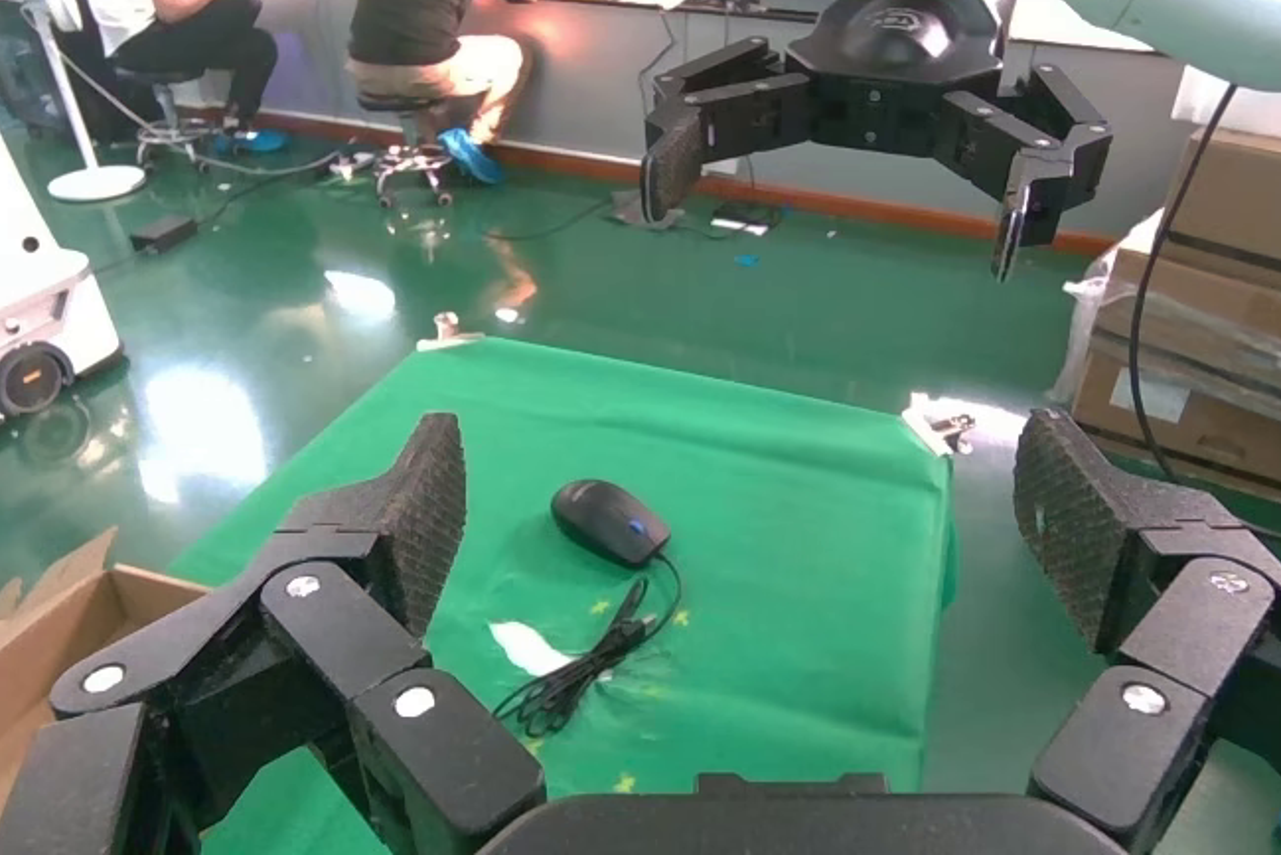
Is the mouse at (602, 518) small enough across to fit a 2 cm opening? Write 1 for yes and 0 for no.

0

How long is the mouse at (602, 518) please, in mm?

97 mm

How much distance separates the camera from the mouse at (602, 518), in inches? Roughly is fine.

28 in

